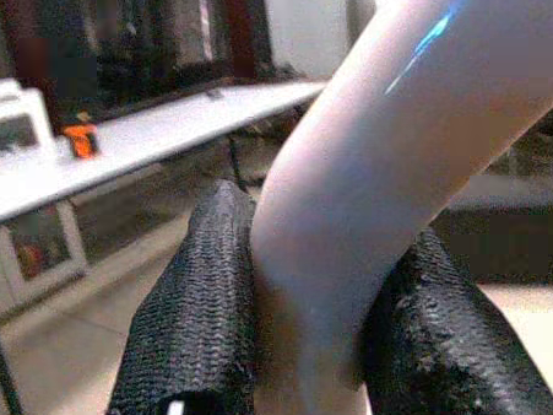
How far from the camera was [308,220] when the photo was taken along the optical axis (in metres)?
0.067

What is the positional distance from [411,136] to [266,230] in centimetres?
2.4

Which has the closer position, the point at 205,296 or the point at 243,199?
the point at 205,296

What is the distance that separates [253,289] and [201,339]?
0.048 feet

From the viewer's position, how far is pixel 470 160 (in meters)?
0.064

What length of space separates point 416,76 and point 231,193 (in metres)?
0.039

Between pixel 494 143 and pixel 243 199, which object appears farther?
pixel 243 199

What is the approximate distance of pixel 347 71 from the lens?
66mm

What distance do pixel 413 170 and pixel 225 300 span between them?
0.093ft

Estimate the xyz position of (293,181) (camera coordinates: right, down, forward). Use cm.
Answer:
(0.2, -0.4, 6.8)

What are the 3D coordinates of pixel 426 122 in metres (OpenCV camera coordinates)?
(0.018, -0.010, 0.061)

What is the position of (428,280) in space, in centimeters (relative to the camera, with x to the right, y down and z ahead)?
(2.0, 0.9, 6.7)

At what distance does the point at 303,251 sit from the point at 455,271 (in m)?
0.021

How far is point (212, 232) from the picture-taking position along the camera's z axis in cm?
7.3

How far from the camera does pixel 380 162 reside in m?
0.063

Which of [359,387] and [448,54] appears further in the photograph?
[359,387]

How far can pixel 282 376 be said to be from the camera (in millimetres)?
79

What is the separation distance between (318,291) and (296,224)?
0.40 inches

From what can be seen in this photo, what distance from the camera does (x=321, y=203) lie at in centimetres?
6.6

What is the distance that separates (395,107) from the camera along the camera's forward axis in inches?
2.40

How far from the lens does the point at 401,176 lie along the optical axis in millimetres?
63
